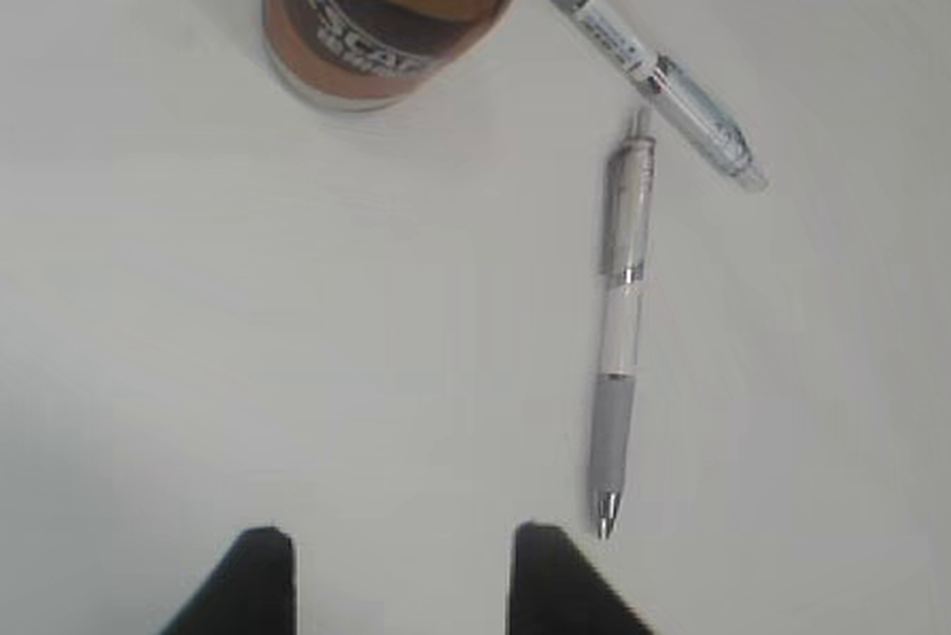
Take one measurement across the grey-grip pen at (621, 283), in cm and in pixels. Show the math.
Physical size ≈ 15.0 cm
Edge pixels: (602, 538), (635, 114)
Size in pixels = √((635 - 602)² + (538 - 114)²) = 425 px
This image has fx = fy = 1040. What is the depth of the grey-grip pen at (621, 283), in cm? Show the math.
Distance from the camera = focal length × physical size / size in pixels = 1040 × 15.0 / 425 = 36.7 cm
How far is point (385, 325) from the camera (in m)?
0.339
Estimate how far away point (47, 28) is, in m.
0.309
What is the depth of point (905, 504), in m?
0.405
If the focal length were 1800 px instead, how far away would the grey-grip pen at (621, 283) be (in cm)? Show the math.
Distance from the camera = focal length × physical size / size in pixels = 1800 × 15.0 / 425 = 63.5 cm
